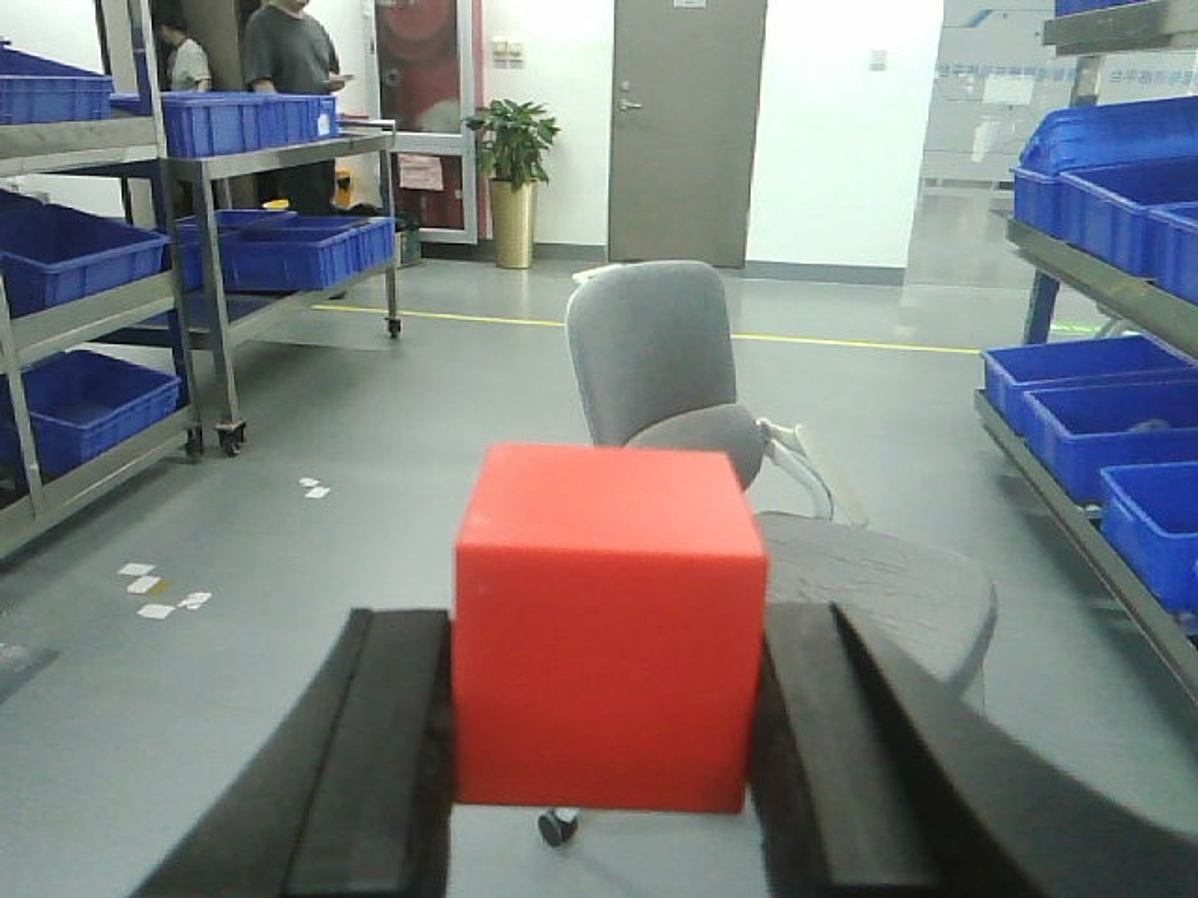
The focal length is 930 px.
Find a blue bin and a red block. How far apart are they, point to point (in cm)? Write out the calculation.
Blue bin: pixel (1150, 500), depth ≈ 185.9 cm
Red block: pixel (609, 612), depth ≈ 9.4 cm
Offset in the image plane ≈ 109.2 cm
Depth offset = 185.9 - 9.4 = 176.5 cm
Distance = √(offset in the image plane² + depth offset²) = √(109.2² + 176.5²) = 207.5 cm
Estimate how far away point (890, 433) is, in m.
3.015
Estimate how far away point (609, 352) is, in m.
1.245
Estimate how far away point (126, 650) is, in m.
1.837
